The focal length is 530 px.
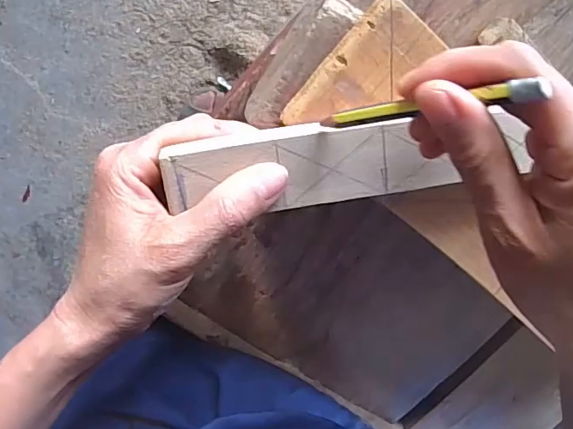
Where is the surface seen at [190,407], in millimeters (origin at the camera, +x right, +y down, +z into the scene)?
(-60, 121, 313)

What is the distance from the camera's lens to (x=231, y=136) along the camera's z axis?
242 millimetres

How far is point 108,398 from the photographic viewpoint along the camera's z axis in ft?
1.043

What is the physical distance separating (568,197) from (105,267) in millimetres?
189

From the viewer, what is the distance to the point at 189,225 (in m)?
0.220

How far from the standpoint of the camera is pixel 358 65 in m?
0.239

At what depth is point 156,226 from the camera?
0.227 metres

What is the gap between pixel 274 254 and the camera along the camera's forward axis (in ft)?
1.097

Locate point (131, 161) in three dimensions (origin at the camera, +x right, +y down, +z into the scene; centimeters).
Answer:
(-7.0, -2.4, 23.1)

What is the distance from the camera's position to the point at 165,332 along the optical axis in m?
0.351

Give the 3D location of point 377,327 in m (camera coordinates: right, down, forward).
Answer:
(0.066, 0.082, 0.375)

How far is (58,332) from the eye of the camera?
23.3 centimetres

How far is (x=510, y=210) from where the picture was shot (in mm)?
168
